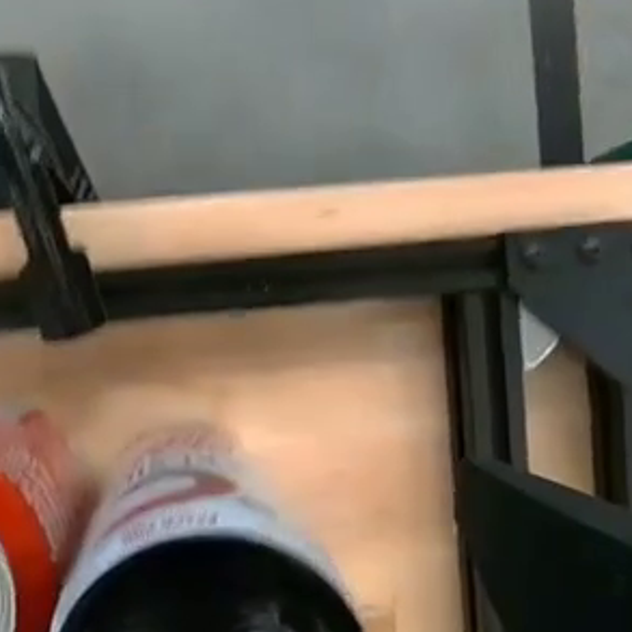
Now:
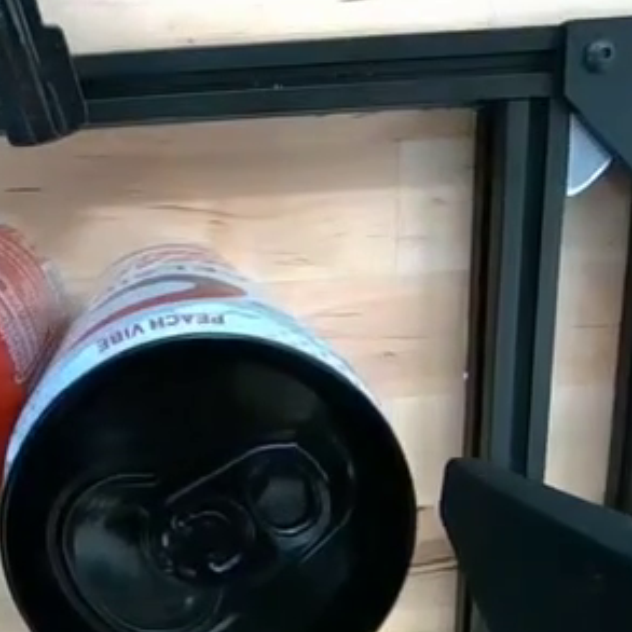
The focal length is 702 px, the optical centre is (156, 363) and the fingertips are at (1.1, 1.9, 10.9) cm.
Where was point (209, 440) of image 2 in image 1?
[209, 618]
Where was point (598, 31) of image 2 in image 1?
[530, 237]
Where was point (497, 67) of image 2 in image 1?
[450, 266]
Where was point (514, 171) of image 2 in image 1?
[476, 348]
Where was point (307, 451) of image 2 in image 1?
[288, 627]
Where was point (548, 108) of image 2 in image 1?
[499, 297]
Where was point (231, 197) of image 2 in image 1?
[232, 376]
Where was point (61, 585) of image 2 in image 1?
out of view
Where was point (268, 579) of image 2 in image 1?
out of view
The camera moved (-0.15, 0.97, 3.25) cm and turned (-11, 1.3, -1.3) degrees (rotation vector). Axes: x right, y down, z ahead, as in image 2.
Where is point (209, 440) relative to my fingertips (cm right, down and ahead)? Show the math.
Same point in image 1: (209, 618)
Lens distortion: small
Without the rotation = (209, 618) rotated by (11, -1.3, 1.3) degrees = (187, 474)
Shift in y = 474 - 440 = 34 px
Pixels from centre = 474 - 363 = 111 px
Depth = (focal length · move down - pixels from centre · move ahead) / shift = (702 · 0.97 - 111 · 3.25) / 34 = (680.94 - 360.75) / 34 = 320.19 / 34 = 9.4 cm
Right of the camera = (x - centre x) · depth / focal length = (209 - 156) · 9.4 / 702 = 0.7 cm
Down from the camera = (y - centre y) · depth / focal length = (440 - 363) · 9.4 / 702 = 1.0 cm
From the fingertips = (right, down, depth) - fingertips = (0.7, 1.0, 9.4) - (1.1, 1.9, 10.9) = (-0.4, -0.9, -1.5) cm
Between the fingers? maybe
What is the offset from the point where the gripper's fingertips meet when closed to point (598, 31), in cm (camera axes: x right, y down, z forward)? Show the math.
Same point in image 1: (530, 237)
Lens distortion: small
Without the rotation = (530, 237) rotated by (11, -1.3, 1.3) degrees = (534, 103)
Shift in y = 103 - 31 = 72 px
Pixels from centre = 103 - 363 = -260 px
Depth = (focal length · move down - pixels from centre · move ahead) / shift = (702 · 0.97 - (-260) · 3.25) / 72 = (680.94 - (-845)) / 72 = 1525.94 / 72 = 21.2 cm
Right of the camera ≈ 13.5 cm
Down from the camera ≈ -10.2 cm
From the fingertips = (right, down, depth) - fingertips = (13.5, -10.2, 21.2) - (1.1, 1.9, 10.9) = (12.4, -12.1, 10.3) cm
Between the fingers? no
